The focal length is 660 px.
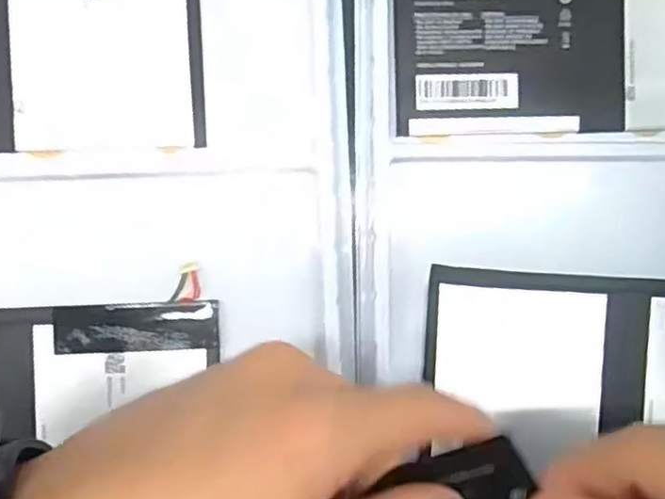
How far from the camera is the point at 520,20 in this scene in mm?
281

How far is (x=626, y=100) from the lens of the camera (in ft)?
0.933

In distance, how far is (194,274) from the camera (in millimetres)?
285

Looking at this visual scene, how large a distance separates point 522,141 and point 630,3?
0.243 feet

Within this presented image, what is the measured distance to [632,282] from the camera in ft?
0.941

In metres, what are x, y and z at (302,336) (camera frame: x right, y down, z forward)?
(-0.013, 0.038, 0.287)

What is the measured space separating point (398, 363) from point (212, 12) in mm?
169

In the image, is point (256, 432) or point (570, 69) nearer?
point (256, 432)

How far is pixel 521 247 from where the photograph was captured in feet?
0.944

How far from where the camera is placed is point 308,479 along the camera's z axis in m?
0.178

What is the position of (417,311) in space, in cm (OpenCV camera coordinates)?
(3.7, 2.7, 28.5)

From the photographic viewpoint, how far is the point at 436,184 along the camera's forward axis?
0.282 meters

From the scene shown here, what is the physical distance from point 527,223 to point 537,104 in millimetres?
51

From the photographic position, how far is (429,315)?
0.284 metres

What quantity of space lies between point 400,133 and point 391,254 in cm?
5.1

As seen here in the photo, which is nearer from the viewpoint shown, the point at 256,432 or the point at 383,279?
the point at 256,432

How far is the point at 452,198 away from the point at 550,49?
0.075m

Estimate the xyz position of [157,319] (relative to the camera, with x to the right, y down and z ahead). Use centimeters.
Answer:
(-7.5, 3.0, 28.5)

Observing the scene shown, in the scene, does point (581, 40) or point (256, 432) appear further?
point (581, 40)

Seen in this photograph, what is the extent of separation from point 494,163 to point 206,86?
0.127m

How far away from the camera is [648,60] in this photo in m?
0.283
